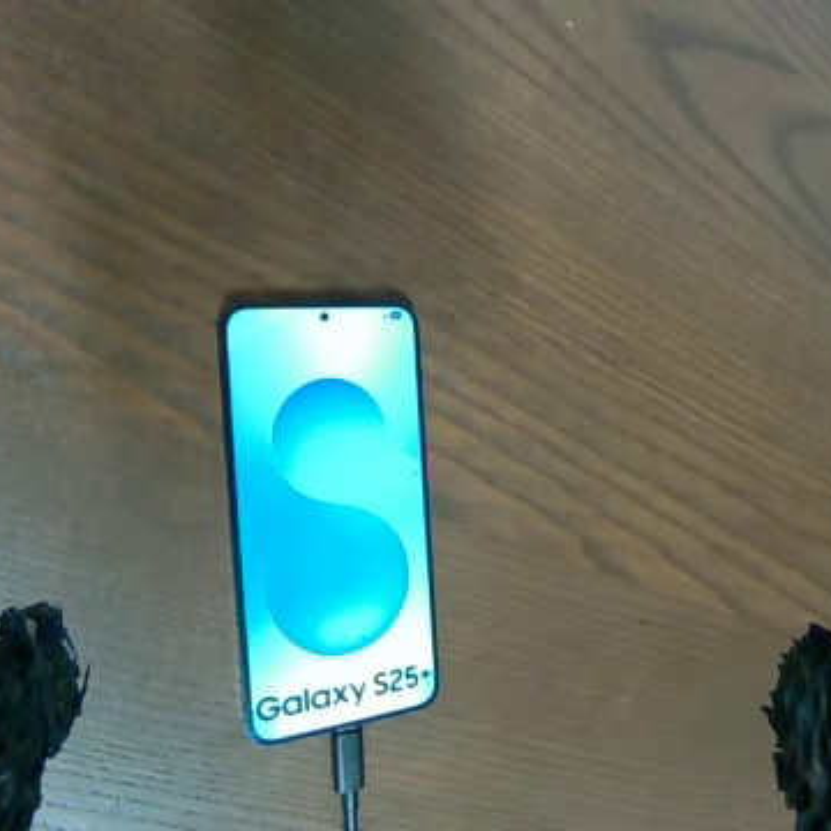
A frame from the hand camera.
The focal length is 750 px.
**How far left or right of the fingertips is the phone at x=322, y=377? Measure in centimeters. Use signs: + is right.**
-3.7

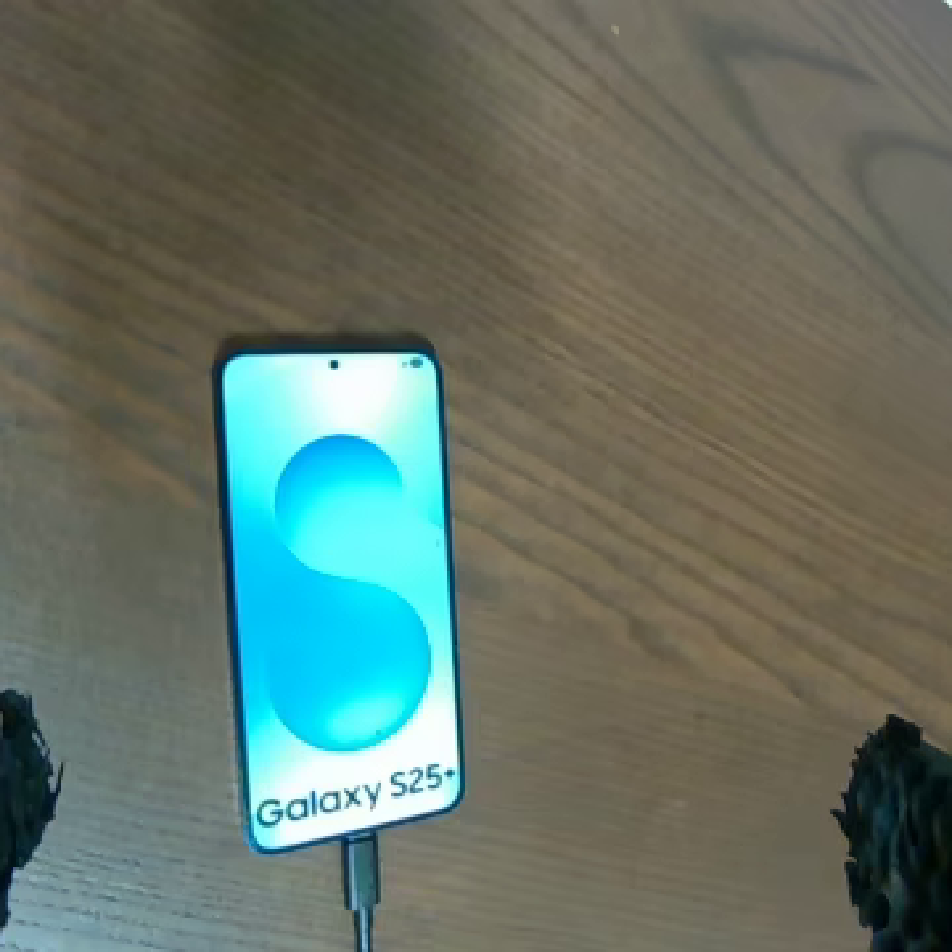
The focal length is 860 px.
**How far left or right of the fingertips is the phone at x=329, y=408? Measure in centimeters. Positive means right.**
-3.7

